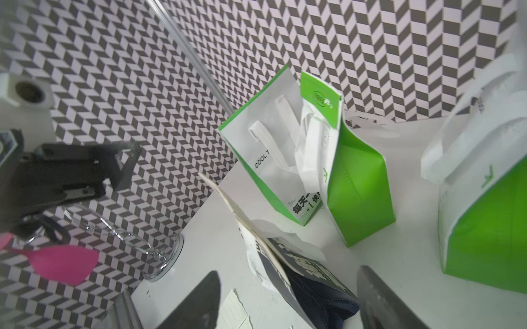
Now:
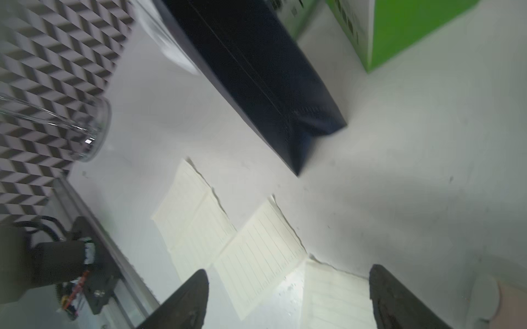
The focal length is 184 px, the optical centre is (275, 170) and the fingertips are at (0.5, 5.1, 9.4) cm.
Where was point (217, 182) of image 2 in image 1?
[253, 312]
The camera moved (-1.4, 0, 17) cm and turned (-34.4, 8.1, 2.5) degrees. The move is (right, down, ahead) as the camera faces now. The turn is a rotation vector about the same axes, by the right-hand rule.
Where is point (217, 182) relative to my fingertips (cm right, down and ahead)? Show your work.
Same point in image 1: (253, 312)
Lens distortion: small, but non-square pixels can throw off triangulation
Estimated depth ≈ 24.4 cm
Right of the camera = (x − centre x) × depth / focal length = (217 − 275) × 24.4 / 184 = -7.7 cm
Down from the camera = (y − centre y) × depth / focal length = (182 − 170) × 24.4 / 184 = 1.6 cm
Offset = (right, down, depth) − fingertips = (-7.7, 1.6, 24.4) − (0.5, 5.1, 9.4) = (-8.2, -3.5, 15.0) cm
Between the fingers? no
